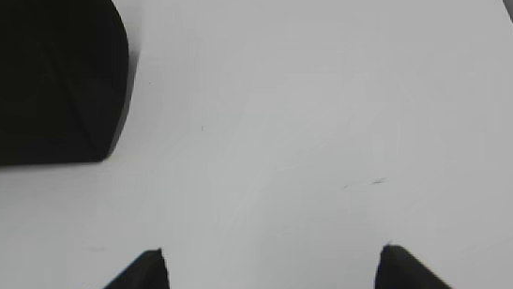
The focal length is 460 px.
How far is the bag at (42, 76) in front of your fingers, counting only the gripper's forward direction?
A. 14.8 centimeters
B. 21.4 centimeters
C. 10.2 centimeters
B. 21.4 centimeters

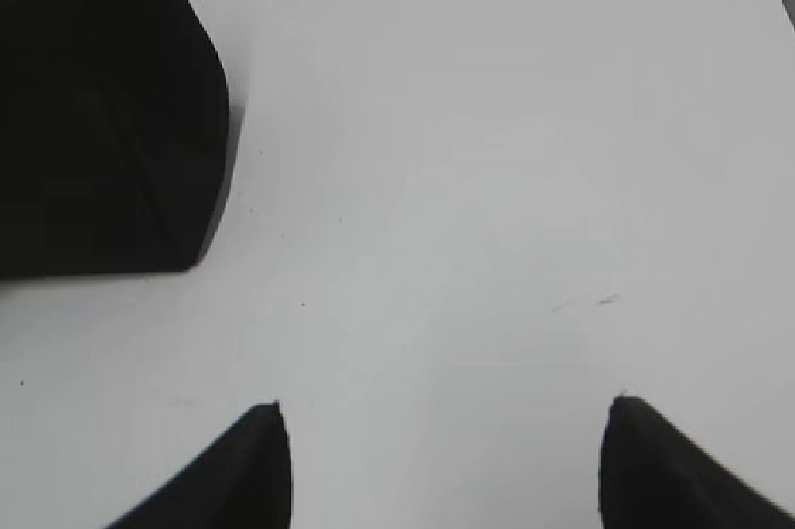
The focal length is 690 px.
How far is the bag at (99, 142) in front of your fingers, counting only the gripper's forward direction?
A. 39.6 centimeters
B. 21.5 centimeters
B. 21.5 centimeters

